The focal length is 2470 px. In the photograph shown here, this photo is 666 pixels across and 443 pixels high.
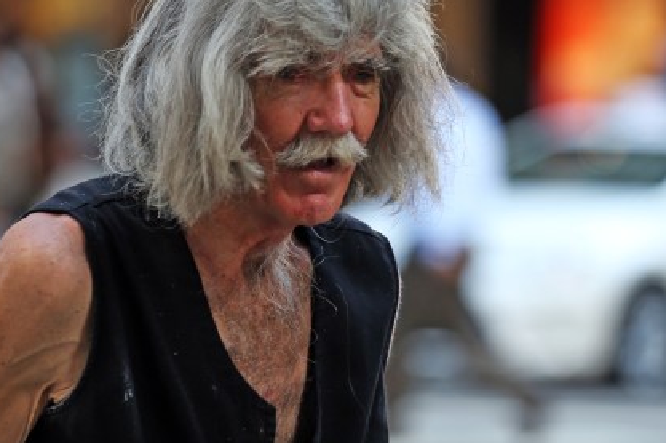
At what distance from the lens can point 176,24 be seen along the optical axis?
2957mm

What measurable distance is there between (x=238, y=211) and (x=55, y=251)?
26cm

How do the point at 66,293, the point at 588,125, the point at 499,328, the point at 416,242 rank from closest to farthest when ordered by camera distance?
the point at 66,293 → the point at 416,242 → the point at 499,328 → the point at 588,125

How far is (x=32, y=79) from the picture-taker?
15.8 metres

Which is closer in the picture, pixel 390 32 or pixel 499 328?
pixel 390 32

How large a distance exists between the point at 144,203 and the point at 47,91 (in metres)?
13.1

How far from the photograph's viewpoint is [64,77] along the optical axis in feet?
70.0

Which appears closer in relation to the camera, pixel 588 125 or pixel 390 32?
pixel 390 32

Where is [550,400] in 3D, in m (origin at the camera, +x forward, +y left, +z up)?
(14.25, -1.25, -1.03)

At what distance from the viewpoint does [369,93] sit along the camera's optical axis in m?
3.01

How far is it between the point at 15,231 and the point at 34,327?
120mm

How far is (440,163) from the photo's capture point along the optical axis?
3.21 m

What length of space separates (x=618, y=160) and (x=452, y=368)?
182cm

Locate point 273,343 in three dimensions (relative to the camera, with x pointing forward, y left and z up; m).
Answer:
(3.11, 0.07, -0.15)

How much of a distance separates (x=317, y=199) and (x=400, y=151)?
0.21 meters

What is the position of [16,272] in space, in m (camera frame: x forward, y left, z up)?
(2.84, 0.36, -0.06)

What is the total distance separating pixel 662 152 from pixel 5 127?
4331 millimetres

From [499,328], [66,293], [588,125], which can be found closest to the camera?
[66,293]

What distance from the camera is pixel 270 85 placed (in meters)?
2.92

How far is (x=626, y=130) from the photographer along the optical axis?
665 inches

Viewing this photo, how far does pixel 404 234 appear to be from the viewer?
14.0 metres

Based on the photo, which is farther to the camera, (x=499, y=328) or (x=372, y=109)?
(x=499, y=328)

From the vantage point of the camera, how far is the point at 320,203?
117 inches
